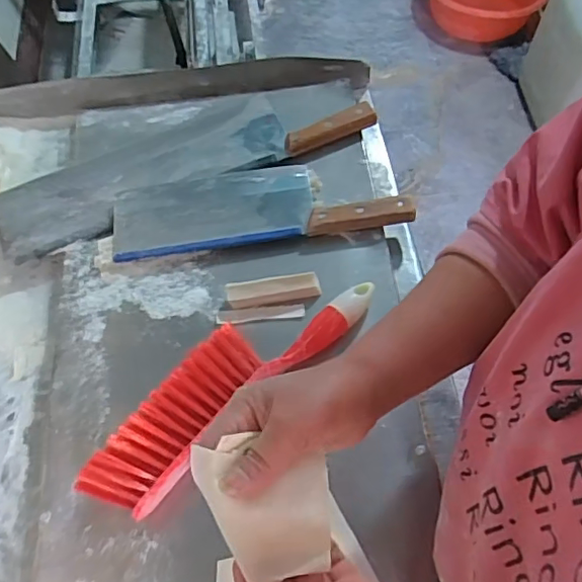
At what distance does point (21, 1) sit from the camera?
1.98m

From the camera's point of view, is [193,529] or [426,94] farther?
[426,94]

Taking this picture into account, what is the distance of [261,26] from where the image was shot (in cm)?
217.4

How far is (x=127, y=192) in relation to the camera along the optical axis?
0.68 m

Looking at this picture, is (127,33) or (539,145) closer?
(539,145)

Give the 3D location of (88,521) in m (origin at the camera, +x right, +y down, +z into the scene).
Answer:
(-0.173, 0.198, 0.511)

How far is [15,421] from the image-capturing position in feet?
1.92

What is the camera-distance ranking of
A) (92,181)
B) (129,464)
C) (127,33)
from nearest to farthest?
1. (129,464)
2. (92,181)
3. (127,33)

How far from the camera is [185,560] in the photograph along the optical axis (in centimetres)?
49.5

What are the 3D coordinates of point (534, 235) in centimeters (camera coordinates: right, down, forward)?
(16.1, -3.7, 36.2)

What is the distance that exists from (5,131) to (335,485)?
60.7 cm

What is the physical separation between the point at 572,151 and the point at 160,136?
1.750ft

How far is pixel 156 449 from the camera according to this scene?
49.7 centimetres

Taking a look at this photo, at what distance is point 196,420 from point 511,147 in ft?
5.56

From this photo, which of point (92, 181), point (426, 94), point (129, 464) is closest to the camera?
point (129, 464)

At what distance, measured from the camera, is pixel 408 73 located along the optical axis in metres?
2.05

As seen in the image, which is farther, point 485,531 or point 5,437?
point 5,437

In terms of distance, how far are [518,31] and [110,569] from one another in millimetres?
2245

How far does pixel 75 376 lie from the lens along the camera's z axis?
22.68 inches

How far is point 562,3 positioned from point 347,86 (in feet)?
4.32

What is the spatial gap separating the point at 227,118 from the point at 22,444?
0.44 meters

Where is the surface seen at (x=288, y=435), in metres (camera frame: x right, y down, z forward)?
(0.000, 0.087, 0.346)

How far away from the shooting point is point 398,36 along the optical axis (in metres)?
2.17
